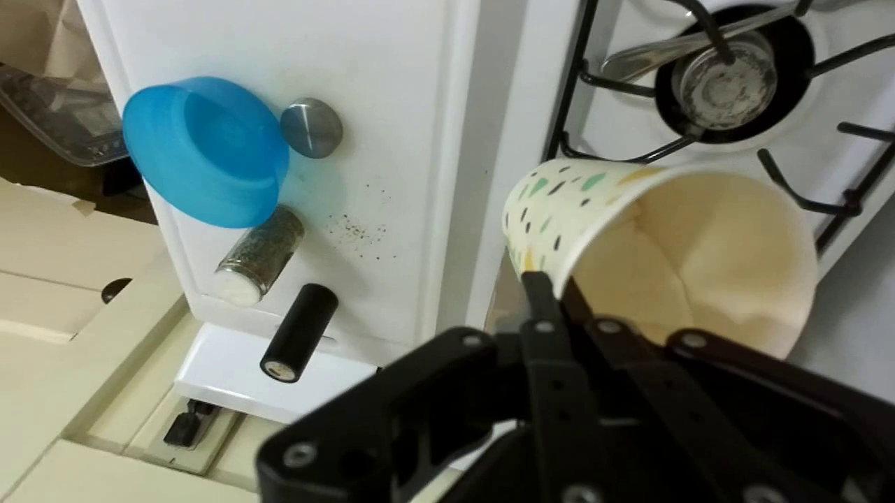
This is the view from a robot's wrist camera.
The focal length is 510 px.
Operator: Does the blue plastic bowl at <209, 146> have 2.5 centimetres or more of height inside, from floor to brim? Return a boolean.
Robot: True
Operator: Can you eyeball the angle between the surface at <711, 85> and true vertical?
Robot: 85°.
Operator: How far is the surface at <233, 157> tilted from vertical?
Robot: 87°.
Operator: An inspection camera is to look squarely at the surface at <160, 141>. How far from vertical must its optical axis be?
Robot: 79°.
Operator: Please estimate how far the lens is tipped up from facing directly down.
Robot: 43°.
